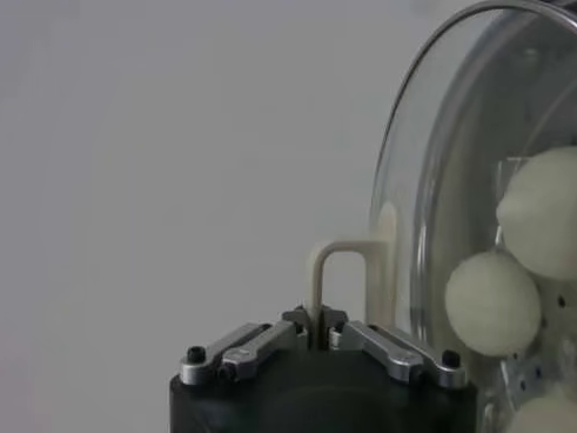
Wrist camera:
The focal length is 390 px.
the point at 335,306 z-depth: 0.53 m
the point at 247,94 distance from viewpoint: 0.53 m
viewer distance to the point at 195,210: 0.53 m
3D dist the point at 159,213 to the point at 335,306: 0.27 m
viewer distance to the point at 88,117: 0.53 m
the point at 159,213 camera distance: 0.53 m
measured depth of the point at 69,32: 0.53 m
